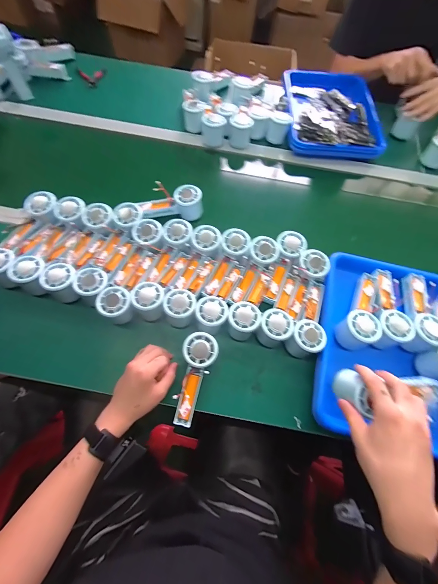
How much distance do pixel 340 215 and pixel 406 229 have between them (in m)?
0.274

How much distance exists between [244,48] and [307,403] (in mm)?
1911

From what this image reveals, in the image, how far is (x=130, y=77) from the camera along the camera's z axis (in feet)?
2.932

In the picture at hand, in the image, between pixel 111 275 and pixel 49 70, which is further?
pixel 49 70

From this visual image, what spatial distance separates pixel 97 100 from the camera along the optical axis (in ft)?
2.783

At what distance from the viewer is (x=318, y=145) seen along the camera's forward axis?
678 millimetres

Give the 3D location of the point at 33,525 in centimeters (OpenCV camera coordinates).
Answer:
(-23.1, 29.1, 32.2)

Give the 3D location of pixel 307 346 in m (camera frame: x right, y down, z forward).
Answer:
(0.151, 0.094, 0.442)

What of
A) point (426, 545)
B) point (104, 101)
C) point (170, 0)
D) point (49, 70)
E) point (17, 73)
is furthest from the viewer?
point (170, 0)

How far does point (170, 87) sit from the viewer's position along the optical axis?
3.401 feet

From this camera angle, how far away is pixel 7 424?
20.59 inches

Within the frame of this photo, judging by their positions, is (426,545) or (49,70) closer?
(426,545)

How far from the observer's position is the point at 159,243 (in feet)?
1.776

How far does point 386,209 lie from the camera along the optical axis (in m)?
1.114

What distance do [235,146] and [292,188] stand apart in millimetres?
617

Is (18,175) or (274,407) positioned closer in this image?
(274,407)

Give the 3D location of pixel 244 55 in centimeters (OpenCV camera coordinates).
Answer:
(14.8, -138.4, 151.0)

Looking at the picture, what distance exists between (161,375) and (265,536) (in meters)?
0.311

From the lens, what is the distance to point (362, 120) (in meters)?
0.750

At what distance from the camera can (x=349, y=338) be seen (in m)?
0.487

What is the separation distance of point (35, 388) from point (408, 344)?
2.522 ft

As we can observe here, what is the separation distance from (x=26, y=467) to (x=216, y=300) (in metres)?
0.671

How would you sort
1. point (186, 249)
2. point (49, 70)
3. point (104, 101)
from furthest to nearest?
point (104, 101)
point (49, 70)
point (186, 249)
